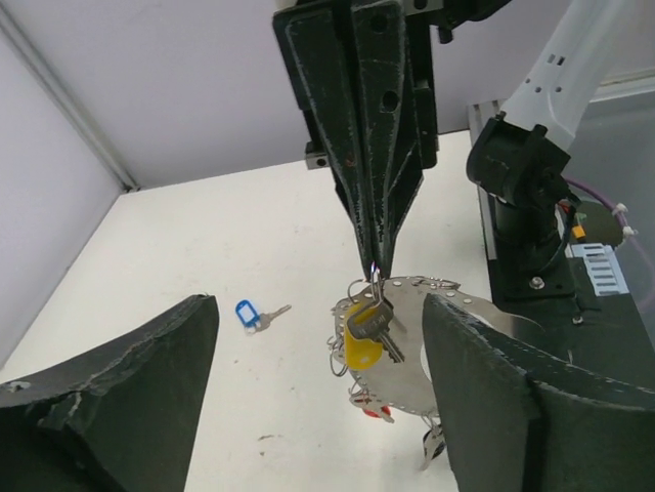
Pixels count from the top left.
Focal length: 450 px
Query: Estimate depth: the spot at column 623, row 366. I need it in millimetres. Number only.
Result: 398
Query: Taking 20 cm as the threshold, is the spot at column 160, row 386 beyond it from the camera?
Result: nope
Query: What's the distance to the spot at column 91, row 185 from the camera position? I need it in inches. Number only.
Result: 35
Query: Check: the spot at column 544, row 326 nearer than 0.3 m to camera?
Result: nope
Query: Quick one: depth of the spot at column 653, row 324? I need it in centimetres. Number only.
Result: 42
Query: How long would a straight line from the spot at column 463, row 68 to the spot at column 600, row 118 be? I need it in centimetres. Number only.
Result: 22
